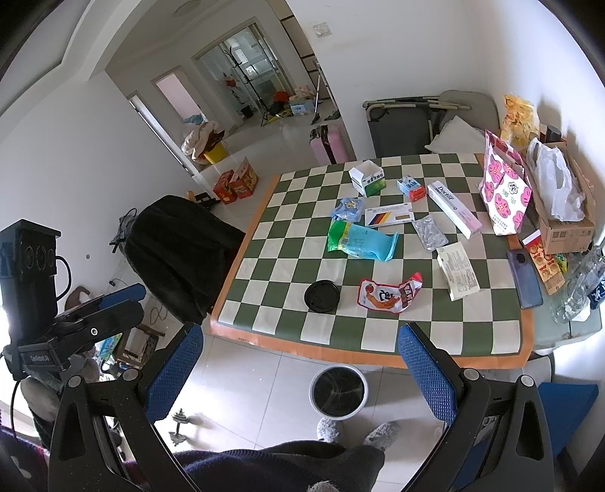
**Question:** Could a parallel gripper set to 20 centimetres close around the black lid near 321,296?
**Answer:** Yes.

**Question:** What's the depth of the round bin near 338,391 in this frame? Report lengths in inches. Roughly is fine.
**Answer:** 38 inches.

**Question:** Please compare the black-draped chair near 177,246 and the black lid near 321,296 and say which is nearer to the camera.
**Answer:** The black lid.

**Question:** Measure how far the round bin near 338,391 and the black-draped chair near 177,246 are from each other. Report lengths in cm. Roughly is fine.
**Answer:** 107 centimetres.

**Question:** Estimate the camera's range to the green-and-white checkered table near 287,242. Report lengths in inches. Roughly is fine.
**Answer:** 30 inches.

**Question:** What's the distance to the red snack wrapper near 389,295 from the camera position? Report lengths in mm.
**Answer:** 515 millimetres.

